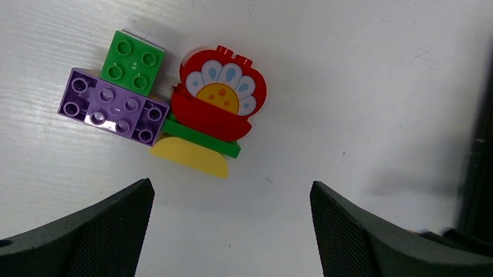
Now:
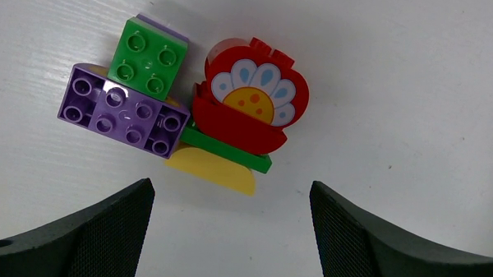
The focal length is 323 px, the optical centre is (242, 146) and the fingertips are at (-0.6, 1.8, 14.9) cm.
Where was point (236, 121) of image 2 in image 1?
[208, 112]
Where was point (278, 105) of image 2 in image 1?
[242, 97]
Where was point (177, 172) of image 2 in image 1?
[160, 159]
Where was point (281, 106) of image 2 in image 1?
[244, 98]
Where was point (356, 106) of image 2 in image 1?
[308, 99]
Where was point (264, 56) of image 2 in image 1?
[227, 57]
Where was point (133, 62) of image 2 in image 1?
[121, 63]
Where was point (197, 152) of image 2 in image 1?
[177, 141]
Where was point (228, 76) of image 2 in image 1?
[199, 75]
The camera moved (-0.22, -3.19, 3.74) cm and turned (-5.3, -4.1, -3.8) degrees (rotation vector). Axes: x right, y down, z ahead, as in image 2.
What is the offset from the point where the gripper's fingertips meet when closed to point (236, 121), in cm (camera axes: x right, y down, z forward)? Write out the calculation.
Same point in image 1: (208, 112)
Lens distortion: small
Corrected for the turn = (208, 112) rotated by (5.3, 4.1, 3.8) degrees = (234, 80)
Parallax in y = 80 - 121 = -41 px
Pixels from centre = 80 - 146 = -66 px
Depth = (focal length * move down - pixels from centre * move ahead) / parallax = (323 * (-3.19) - (-66) * 3.74) / (-41) = (-1030.37 - (-246.84)) / (-41) = -783.53 / (-41) = 19.1 cm
Right of the camera = (x - centre x) * depth / focal length = (236 - 242) * 19.1 / 323 = -0.4 cm
Down from the camera = (y - centre y) * depth / focal length = (121 - 146) * 19.1 / 323 = -1.5 cm
From the fingertips = (right, down, depth) - fingertips = (-0.4, -1.5, 19.1) - (-0.6, 1.8, 14.9) = (0.2, -3.3, 4.2) cm
Is that point where the fingertips would close? no
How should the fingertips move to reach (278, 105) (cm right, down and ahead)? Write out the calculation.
Same point in image 1: (242, 97)
Lens distortion: small
Corrected for the turn = (242, 97) rotated by (5.3, 4.1, 3.8) degrees = (270, 67)
Parallax in y = 67 - 105 = -38 px
Pixels from centre = 67 - 146 = -79 px
Depth = (focal length * move down - pixels from centre * move ahead) / parallax = (323 * (-3.19) - (-79) * 3.74) / (-38) = (-1030.37 - (-295.46)) / (-38) = -734.91 / (-38) = 19.3 cm
Right of the camera = (x - centre x) * depth / focal length = (278 - 242) * 19.3 / 323 = 2.2 cm
Down from the camera = (y - centre y) * depth / focal length = (105 - 146) * 19.3 / 323 = -2.4 cm
From the fingertips = (right, down, depth) - fingertips = (2.2, -2.4, 19.3) - (-0.6, 1.8, 14.9) = (2.8, -4.2, 4.4) cm
Is that point where the fingertips would close? no
